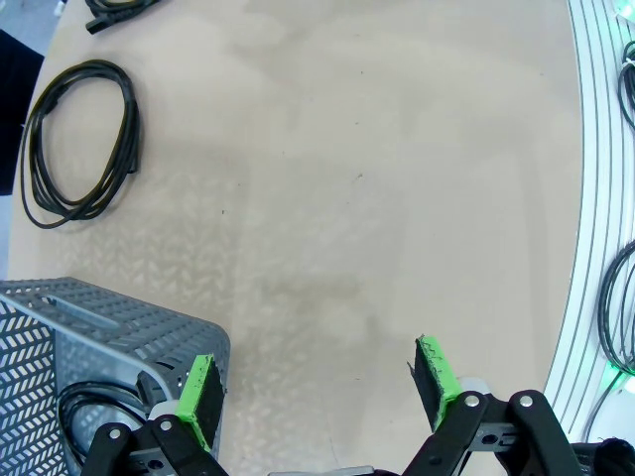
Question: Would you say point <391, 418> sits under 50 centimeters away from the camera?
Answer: yes

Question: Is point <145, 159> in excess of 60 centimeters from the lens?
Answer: no

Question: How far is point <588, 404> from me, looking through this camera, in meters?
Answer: 0.410 meters

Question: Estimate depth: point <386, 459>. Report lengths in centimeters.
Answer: 28.8 centimeters

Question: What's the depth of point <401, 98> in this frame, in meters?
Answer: 0.277 meters

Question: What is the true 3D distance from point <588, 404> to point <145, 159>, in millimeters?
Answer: 686 millimeters

